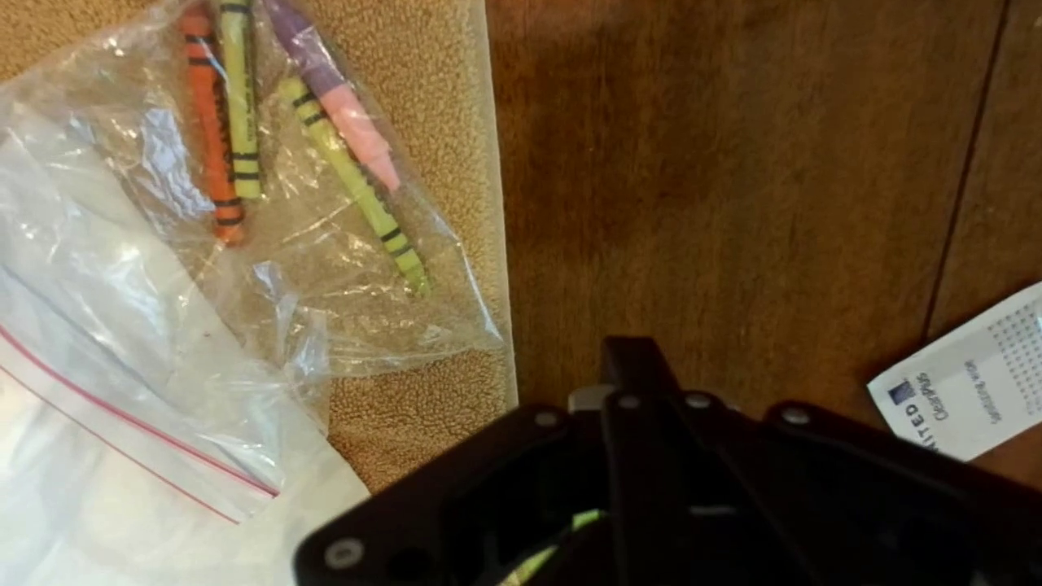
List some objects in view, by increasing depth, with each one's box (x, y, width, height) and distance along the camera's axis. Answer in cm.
orange crayon: [181, 2, 63, 244]; 18.5 cm
yellow crayon: [220, 0, 41, 199]; 19.4 cm
yellow crayon: [279, 77, 150, 217]; 19.4 cm
tan towel: [0, 0, 516, 490]; 19.6 cm
white paper: [0, 112, 367, 474]; 21.9 cm
white paper: [869, 283, 173, 178]; 24.6 cm

